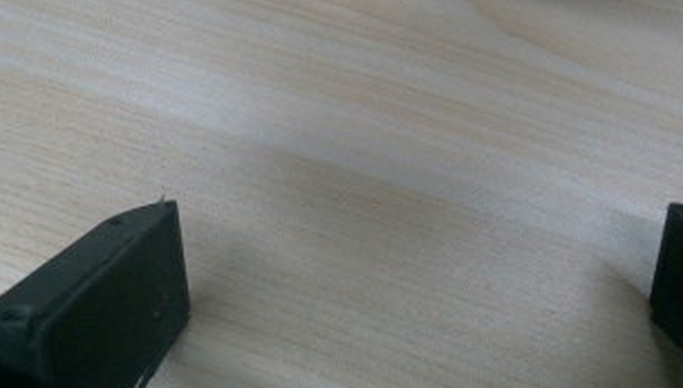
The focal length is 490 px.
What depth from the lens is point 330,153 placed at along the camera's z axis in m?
0.114

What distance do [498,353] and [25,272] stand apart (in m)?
0.097

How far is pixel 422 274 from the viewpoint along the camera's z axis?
10.0 centimetres

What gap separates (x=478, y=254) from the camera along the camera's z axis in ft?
0.330

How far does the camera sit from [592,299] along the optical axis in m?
0.095

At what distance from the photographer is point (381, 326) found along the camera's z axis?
3.76 inches

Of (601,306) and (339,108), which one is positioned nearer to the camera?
(601,306)

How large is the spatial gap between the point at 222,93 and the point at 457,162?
0.061 m

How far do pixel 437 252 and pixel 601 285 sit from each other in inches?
1.33

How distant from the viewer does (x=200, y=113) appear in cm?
12.1

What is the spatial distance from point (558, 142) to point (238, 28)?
88 mm

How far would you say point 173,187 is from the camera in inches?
4.43

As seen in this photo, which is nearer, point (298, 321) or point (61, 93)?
point (298, 321)

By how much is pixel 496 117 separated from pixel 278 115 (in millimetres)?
53

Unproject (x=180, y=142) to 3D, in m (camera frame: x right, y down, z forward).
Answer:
(-0.038, -0.012, 0.118)

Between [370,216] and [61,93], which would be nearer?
[370,216]

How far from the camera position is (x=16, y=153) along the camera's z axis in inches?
4.68

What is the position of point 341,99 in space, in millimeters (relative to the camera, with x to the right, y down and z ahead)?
(0, -23, 121)

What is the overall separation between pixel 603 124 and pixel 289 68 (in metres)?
0.079

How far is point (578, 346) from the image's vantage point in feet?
0.299

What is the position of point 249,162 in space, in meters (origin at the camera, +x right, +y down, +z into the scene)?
(-0.021, -0.007, 0.114)
